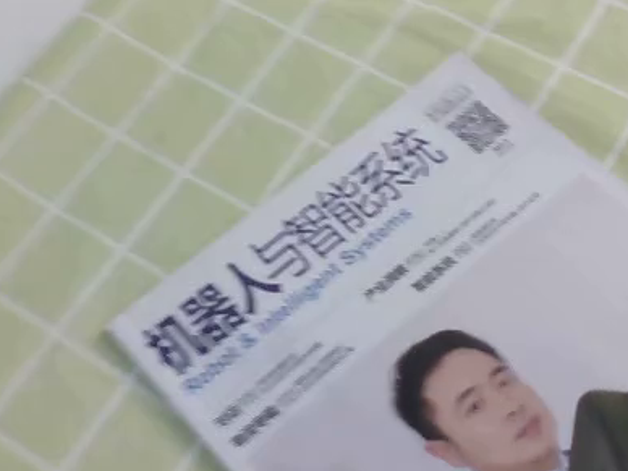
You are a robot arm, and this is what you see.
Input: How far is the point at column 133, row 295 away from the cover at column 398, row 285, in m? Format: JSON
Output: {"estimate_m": 0.123}
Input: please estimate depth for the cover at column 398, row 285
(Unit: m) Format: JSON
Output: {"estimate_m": 0.445}
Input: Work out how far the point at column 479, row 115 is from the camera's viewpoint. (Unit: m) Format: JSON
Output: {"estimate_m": 0.487}
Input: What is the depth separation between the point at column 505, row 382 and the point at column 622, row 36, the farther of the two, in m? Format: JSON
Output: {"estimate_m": 0.083}
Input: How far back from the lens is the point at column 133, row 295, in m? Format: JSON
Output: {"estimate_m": 0.452}
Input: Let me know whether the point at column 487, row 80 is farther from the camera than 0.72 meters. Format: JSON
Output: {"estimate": false}
